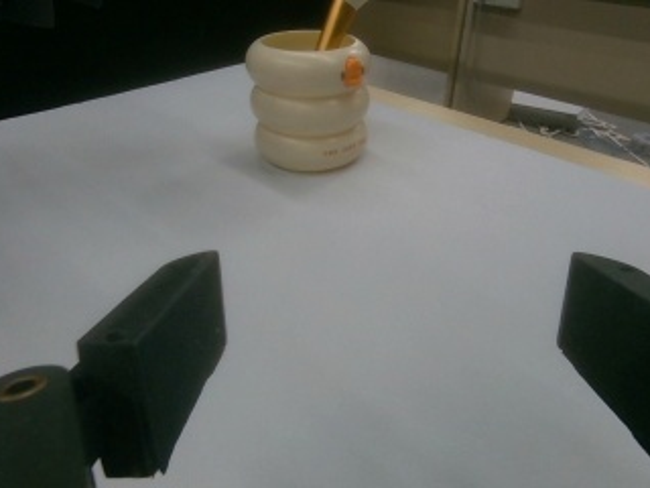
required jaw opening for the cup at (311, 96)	9.9 centimetres
